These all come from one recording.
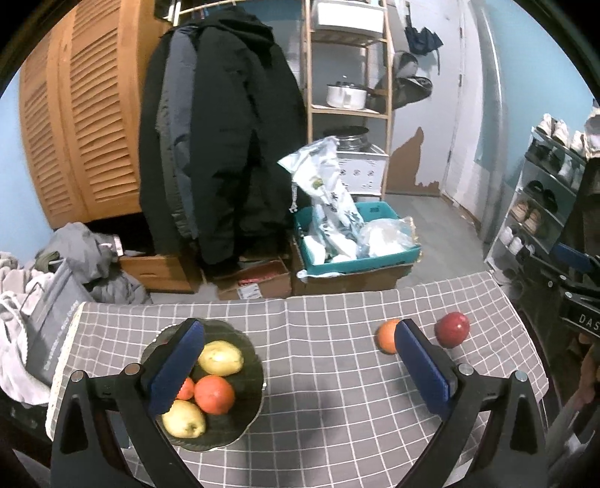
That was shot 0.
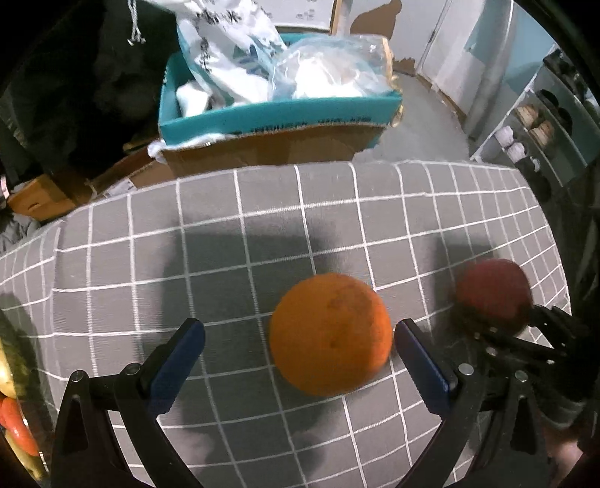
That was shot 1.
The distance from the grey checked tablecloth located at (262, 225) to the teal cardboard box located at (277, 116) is eighteen centimetres.
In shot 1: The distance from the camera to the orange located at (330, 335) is nine centimetres.
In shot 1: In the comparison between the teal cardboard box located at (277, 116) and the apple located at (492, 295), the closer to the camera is the apple.
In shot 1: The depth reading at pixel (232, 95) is twenty-six centimetres.
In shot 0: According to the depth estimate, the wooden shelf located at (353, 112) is sixty-seven centimetres from the camera.
